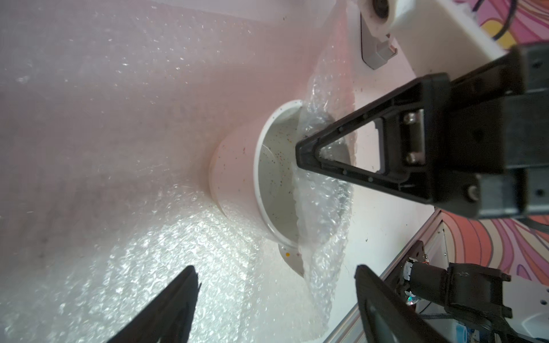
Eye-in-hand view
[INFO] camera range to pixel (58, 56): 4.9 inches
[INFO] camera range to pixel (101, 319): 5.1 inches
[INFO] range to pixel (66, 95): 4.9 inches
